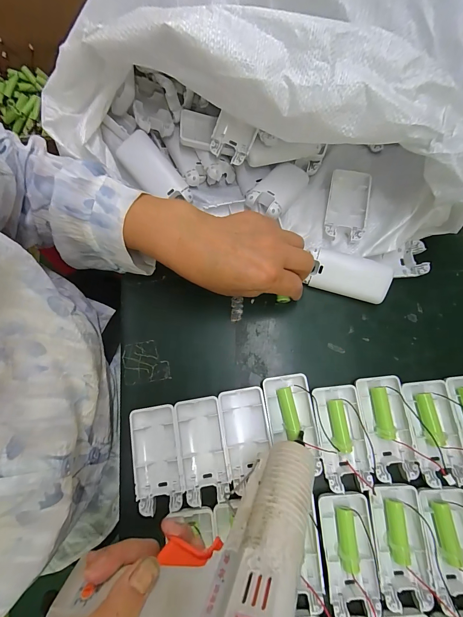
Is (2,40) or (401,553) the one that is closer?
(401,553)

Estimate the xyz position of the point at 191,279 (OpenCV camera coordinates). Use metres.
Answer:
(-0.036, -0.026, 0.264)

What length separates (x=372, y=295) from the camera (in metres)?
0.318

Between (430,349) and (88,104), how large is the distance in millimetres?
432

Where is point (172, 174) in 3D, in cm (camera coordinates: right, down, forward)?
(-7.0, -16.0, 34.6)

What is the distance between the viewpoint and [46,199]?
0.260 metres

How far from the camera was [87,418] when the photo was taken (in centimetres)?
25.0

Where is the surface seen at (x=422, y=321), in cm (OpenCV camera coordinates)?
(21.3, 1.5, 32.4)

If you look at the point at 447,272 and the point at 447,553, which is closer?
the point at 447,553

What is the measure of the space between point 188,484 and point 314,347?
188 mm

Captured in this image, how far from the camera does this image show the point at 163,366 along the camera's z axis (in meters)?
0.318

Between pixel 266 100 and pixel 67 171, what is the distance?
0.185m

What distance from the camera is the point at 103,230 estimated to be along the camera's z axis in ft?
0.858

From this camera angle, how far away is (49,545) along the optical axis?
20.5 centimetres

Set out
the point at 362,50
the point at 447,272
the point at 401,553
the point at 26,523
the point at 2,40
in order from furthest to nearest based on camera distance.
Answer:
the point at 2,40 > the point at 447,272 > the point at 401,553 > the point at 362,50 > the point at 26,523

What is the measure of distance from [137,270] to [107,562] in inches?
9.42

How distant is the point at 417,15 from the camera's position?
26.1 cm

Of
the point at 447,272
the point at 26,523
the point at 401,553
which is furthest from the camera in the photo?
the point at 447,272

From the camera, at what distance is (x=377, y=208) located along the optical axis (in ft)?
1.119

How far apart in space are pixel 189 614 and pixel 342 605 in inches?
6.51

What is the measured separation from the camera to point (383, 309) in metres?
0.327

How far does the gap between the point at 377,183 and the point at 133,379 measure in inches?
14.63

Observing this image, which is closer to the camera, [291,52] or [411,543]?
[291,52]
